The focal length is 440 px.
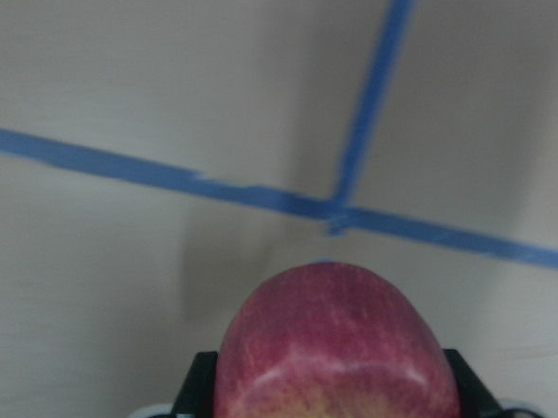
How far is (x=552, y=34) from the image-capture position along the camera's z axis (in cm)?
21.9

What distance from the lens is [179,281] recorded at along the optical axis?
20.8cm

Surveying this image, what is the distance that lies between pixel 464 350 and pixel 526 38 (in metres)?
0.172

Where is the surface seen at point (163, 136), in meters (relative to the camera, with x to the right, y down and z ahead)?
(-0.050, -0.032, 0.193)

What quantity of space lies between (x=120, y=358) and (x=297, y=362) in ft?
0.410

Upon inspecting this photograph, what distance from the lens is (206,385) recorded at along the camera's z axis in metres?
0.131

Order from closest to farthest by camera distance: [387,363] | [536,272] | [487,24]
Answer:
[387,363] < [487,24] < [536,272]

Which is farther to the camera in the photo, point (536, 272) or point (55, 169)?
point (536, 272)

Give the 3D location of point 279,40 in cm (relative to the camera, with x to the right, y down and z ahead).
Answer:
(0.0, -7.5, 19.4)

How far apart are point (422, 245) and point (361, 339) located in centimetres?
12.3

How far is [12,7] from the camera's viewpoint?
17.1 cm

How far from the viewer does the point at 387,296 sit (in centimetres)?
13.5

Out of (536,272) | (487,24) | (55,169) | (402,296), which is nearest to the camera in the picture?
(402,296)

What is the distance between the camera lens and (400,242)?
0.227 m

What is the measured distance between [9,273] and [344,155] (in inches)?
6.22

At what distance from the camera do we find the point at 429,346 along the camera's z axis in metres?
0.126

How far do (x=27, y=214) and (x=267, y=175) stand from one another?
10.4 centimetres

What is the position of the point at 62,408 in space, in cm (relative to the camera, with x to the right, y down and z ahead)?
(-10.2, 9.4, 21.0)

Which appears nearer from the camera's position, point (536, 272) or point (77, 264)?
point (77, 264)

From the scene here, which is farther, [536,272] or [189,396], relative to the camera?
[536,272]

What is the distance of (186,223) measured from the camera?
0.665 ft

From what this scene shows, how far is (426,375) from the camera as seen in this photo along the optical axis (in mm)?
120

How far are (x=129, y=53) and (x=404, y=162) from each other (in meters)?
0.136
